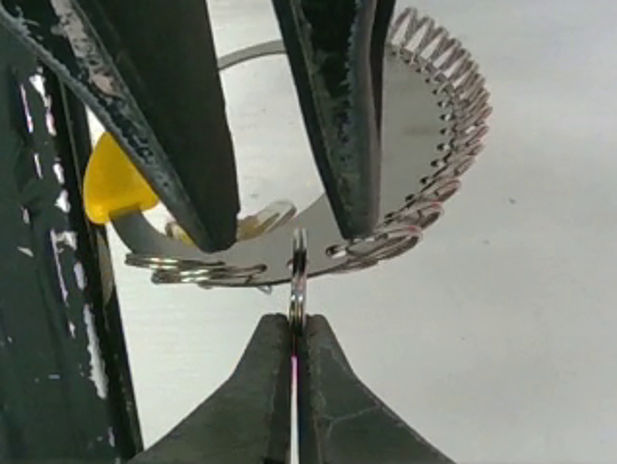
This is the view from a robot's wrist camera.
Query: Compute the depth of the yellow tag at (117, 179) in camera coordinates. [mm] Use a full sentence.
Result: The distance from the camera to the yellow tag at (117, 179) is 166 mm.
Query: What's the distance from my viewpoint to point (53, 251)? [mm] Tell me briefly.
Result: Point (53, 251) lies at roughly 324 mm from the camera.
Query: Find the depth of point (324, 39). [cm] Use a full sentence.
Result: Seen from the camera, point (324, 39) lies at a depth of 8.5 cm.
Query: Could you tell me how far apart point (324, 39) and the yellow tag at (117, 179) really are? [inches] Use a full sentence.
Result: In the real scene, point (324, 39) and the yellow tag at (117, 179) are separated by 3.6 in, point to point.
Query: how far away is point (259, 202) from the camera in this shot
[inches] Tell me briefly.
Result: Point (259, 202) has a depth from the camera of 12.5 in.
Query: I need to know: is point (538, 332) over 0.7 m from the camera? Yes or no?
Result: no
